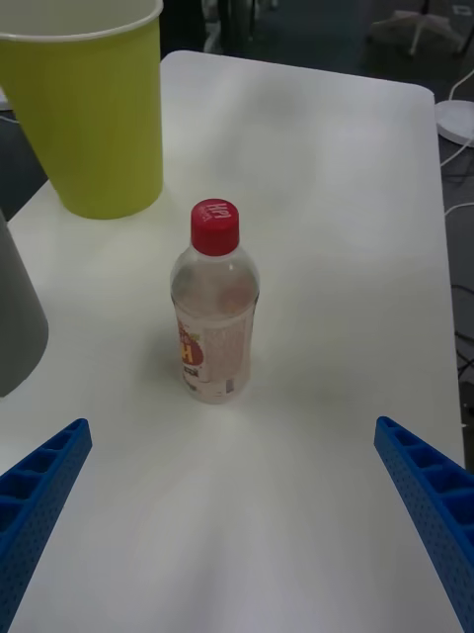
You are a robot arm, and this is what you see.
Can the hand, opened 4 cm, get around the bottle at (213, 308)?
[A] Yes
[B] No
B
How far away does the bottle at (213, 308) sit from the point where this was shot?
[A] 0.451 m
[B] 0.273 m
B
